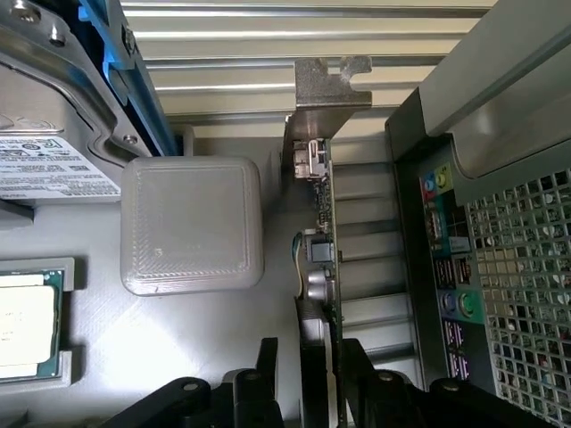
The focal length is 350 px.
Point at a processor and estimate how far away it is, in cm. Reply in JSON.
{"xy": [28, 317], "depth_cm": 17.2}
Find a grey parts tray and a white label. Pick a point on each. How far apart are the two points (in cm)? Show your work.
Grey parts tray: pixel (192, 223), depth: about 6.9 cm
White label: pixel (49, 165), depth: about 13.2 cm
Offset across the image: about 7.4 cm
Depth offset = 13.2 - 6.9 = 6.3 cm
Distance = sqrt(offset across the image^2 + depth offset^2) = sqrt(7.4^2 + 6.3^2) = 9.7 cm
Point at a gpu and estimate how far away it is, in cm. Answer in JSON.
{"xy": [319, 267], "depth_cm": 13.4}
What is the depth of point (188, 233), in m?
0.068
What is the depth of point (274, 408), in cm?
8.3
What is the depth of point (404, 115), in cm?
20.6
